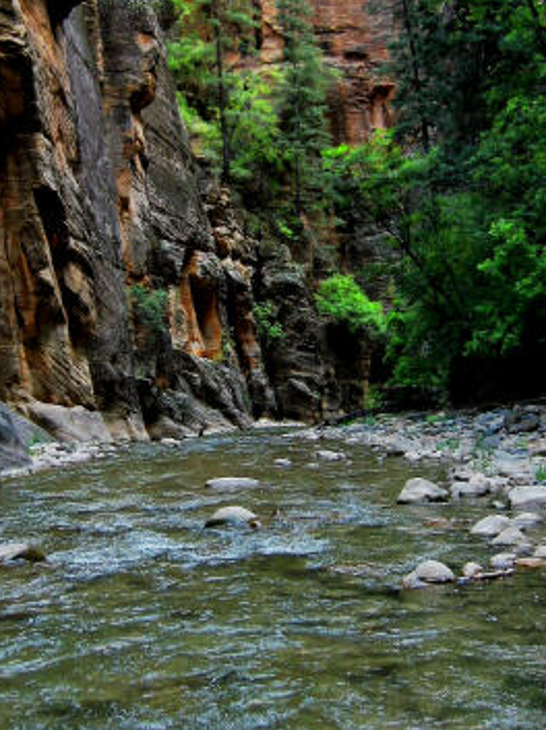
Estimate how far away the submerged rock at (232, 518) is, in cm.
492.2
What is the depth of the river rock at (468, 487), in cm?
575.4
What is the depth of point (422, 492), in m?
5.607
